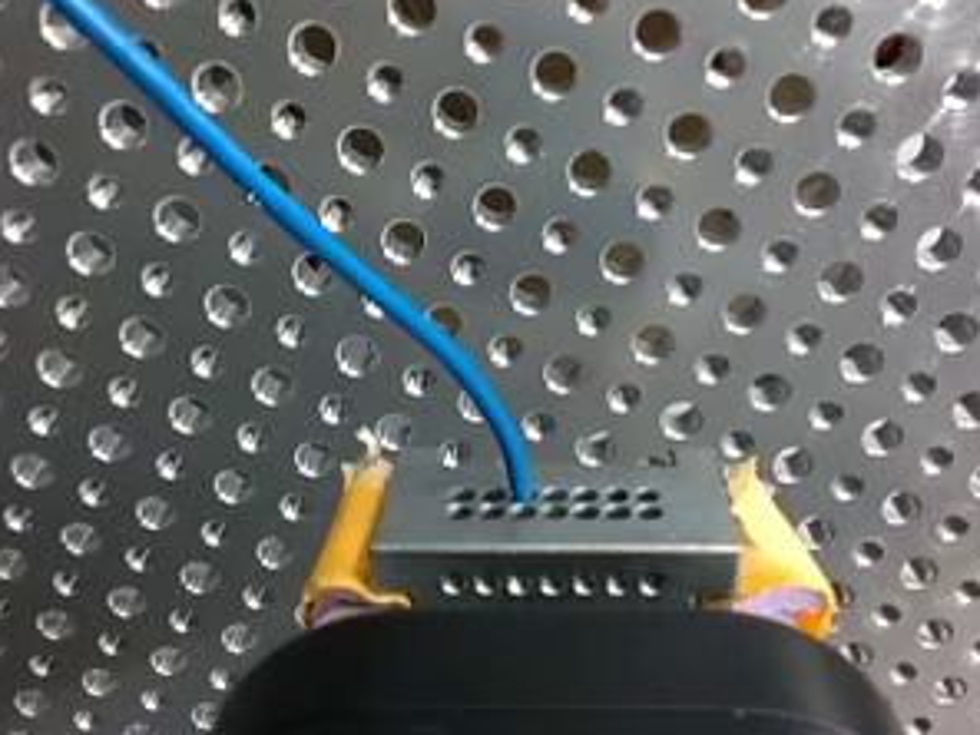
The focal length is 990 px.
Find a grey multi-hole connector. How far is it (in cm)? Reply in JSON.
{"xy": [620, 541], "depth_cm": 10.9}
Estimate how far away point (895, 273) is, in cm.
20.6
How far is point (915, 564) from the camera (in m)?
0.245
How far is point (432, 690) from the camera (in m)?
0.079
